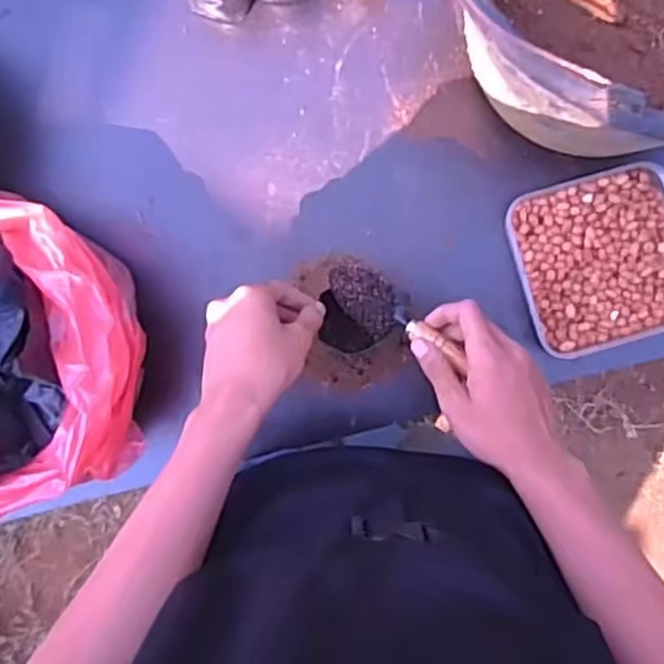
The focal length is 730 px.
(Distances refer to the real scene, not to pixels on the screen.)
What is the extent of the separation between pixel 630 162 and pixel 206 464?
453mm

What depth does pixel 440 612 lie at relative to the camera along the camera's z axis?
1.126ft

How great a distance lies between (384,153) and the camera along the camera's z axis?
0.670 m

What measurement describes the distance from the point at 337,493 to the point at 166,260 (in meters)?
0.308

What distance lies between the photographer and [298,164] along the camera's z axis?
67.8 cm

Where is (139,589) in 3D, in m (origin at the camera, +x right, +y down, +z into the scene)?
(-0.106, 0.142, 0.425)

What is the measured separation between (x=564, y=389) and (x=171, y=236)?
96.3 centimetres

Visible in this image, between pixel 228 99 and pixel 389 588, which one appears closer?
pixel 389 588

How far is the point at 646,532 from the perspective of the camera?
4.696 ft

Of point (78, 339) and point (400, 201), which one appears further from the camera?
point (400, 201)

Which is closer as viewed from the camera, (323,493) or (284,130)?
(323,493)

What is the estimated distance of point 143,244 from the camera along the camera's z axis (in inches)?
26.93

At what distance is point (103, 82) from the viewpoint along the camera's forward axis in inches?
27.06

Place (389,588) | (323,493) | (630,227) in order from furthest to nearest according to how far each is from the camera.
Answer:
(630,227) > (323,493) > (389,588)

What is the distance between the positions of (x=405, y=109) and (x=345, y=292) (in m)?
0.206

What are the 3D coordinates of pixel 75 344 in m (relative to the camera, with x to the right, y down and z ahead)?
(-0.185, 0.007, 0.546)

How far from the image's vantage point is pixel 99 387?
1.768 ft

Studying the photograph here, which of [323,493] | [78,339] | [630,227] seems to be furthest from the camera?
[630,227]

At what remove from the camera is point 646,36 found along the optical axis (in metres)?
0.566

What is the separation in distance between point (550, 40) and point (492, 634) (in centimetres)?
44.6

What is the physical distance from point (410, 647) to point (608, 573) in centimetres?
18.8

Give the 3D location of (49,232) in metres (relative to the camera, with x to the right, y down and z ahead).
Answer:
(-0.212, -0.077, 0.562)

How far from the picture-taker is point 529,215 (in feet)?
2.102
